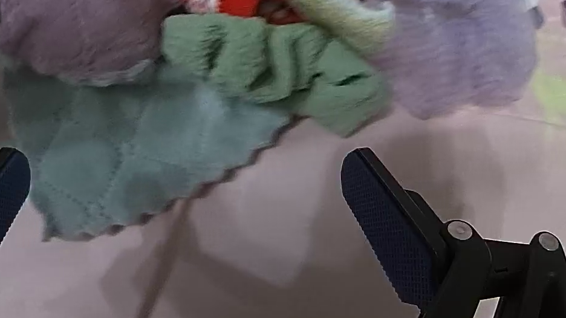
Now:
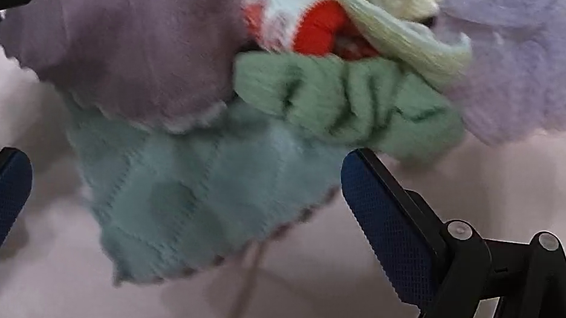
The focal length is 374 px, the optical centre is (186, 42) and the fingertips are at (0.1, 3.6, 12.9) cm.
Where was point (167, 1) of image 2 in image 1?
out of view
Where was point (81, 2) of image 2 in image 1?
out of view
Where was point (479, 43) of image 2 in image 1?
[408, 17]
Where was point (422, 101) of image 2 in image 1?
[345, 67]
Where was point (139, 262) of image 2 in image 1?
[68, 218]
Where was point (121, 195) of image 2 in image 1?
[50, 151]
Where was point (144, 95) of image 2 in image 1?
[73, 52]
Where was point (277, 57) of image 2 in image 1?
[203, 18]
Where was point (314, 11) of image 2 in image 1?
out of view
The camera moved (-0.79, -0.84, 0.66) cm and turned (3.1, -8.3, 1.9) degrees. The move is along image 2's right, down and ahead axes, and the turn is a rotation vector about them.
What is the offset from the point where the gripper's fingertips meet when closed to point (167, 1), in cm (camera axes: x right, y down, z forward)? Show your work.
Same point in image 1: out of view, so can't triangulate
Depth ≈ 16.9 cm
Right of the camera = (x − centre x) × depth / focal length = (167 − 186) × 16.9 / 374 = -0.9 cm
Down from the camera = (y − centre y) × depth / focal length = (1 − 42) × 16.9 / 374 = -1.9 cm
Offset = (right, down, depth) − fingertips = (-0.9, -1.9, 16.9) − (0.1, 3.6, 12.9) = (-1.0, -5.5, 4.0) cm
Between the fingers? no
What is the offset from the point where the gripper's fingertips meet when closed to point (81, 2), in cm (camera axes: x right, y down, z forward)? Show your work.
Same point in image 1: out of view, so can't triangulate
Depth ≈ 17.0 cm
Right of the camera ≈ -4.9 cm
Down from the camera ≈ -1.9 cm
Offset = (right, down, depth) − fingertips = (-4.9, -1.9, 17.0) − (0.1, 3.6, 12.9) = (-5.0, -5.5, 4.1) cm
Between the fingers? no
